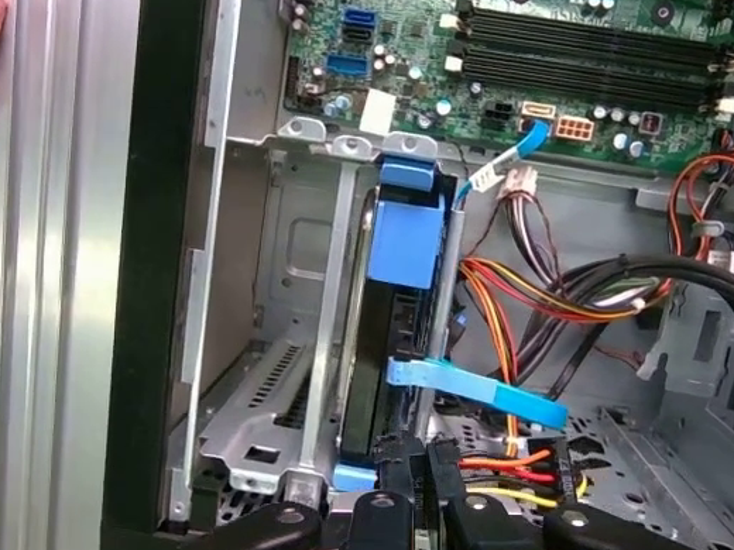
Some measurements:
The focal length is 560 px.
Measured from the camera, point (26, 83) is 338 millimeters away.
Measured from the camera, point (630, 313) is 276 millimeters away.
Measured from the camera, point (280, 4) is 284 millimeters away.
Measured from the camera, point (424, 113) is 306 millimeters away.
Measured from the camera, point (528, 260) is 297 millimeters away.
